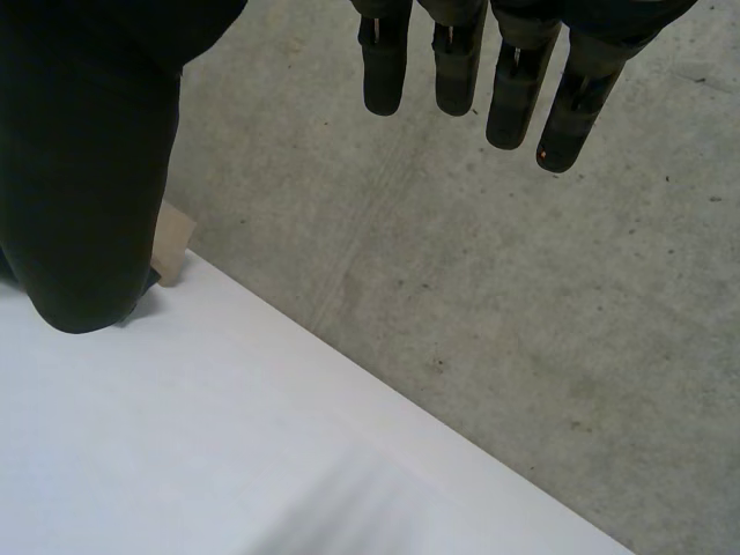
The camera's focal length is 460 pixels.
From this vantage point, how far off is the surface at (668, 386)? 58.2 cm.
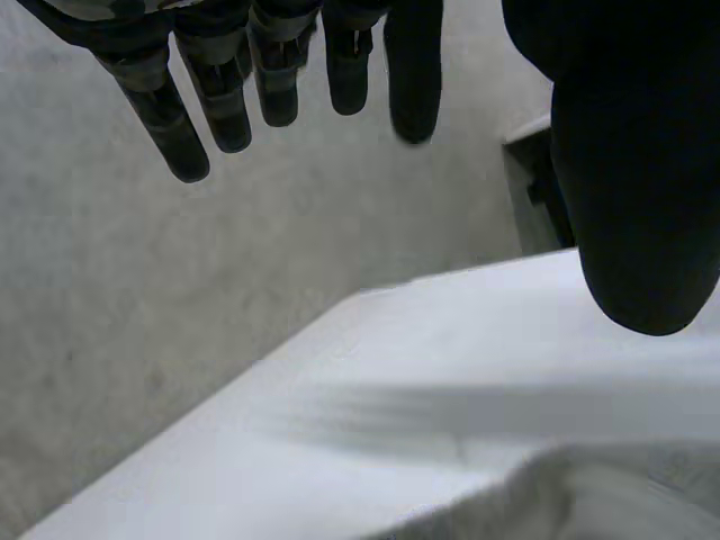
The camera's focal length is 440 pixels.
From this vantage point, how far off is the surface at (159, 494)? 47.5 cm.
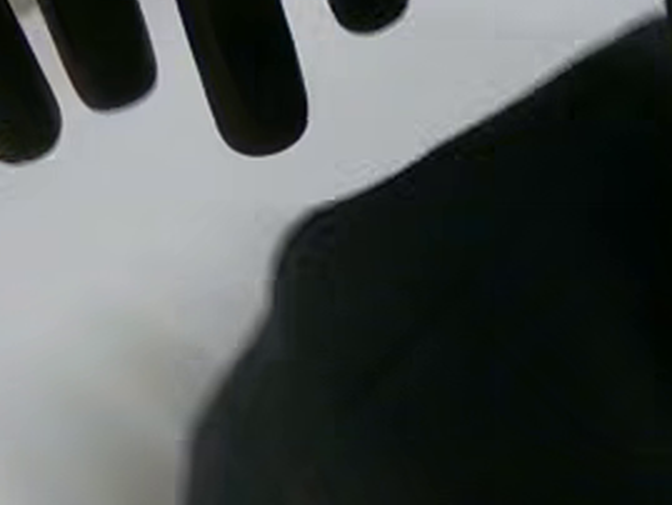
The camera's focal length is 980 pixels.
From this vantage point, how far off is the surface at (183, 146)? 32.5 cm.
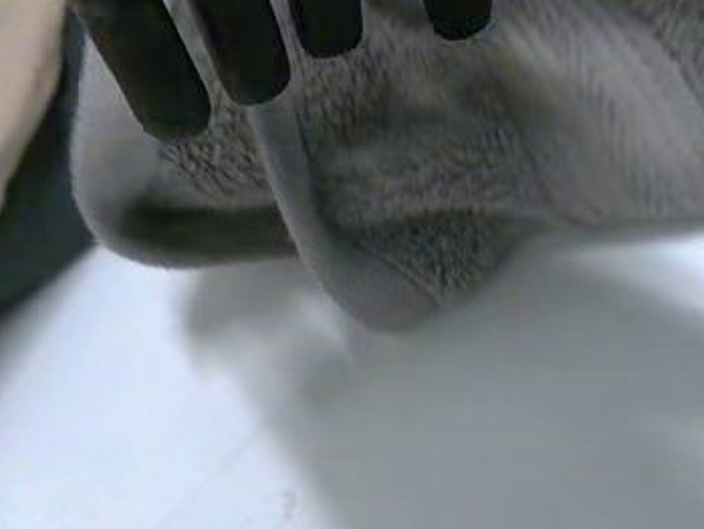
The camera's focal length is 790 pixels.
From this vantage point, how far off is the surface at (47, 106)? 31.7 cm.
